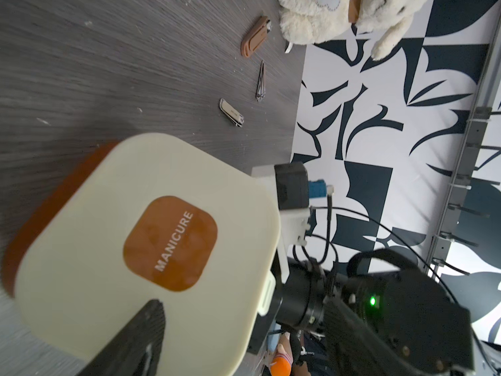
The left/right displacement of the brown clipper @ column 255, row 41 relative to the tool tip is 0.8 in right.
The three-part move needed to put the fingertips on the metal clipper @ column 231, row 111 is 0.4 in left, 1.5 in up and 9.1 in forward.
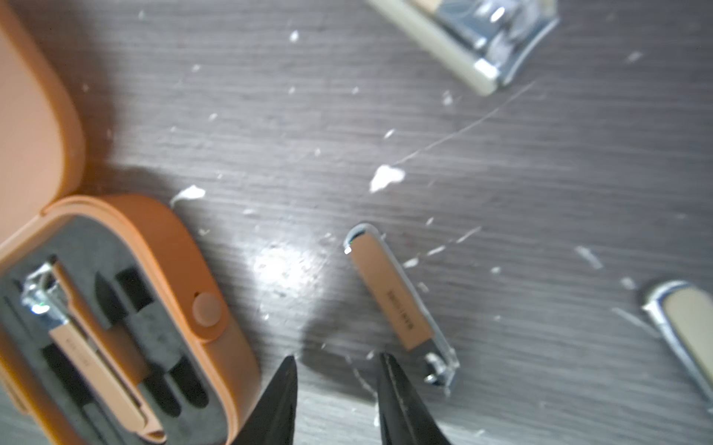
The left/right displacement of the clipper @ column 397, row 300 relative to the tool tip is 0.7 in right.
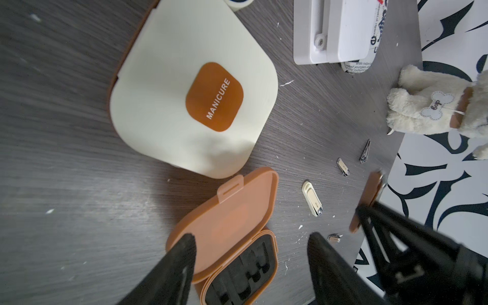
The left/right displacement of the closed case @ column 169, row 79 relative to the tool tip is 1.9 in left.
